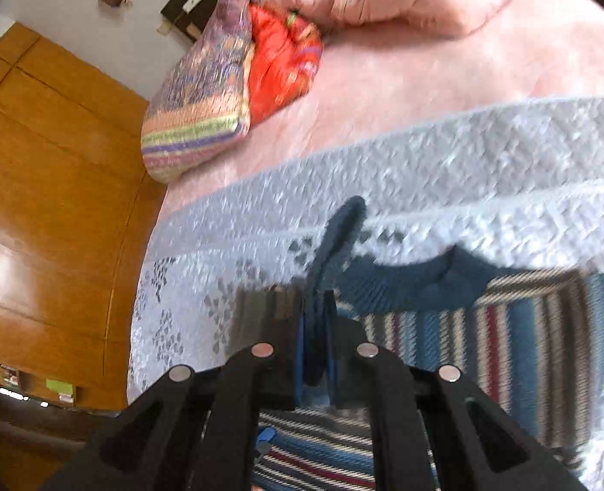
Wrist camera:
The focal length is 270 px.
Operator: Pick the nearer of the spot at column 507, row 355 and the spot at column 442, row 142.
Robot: The spot at column 507, row 355
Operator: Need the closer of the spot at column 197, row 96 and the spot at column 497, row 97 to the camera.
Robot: The spot at column 497, row 97
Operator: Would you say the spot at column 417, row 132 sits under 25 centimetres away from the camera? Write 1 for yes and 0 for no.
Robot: 0
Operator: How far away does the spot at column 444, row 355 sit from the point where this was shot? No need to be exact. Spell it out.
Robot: Twenty-three centimetres
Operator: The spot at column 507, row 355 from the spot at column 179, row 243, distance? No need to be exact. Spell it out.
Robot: Seventy-five centimetres
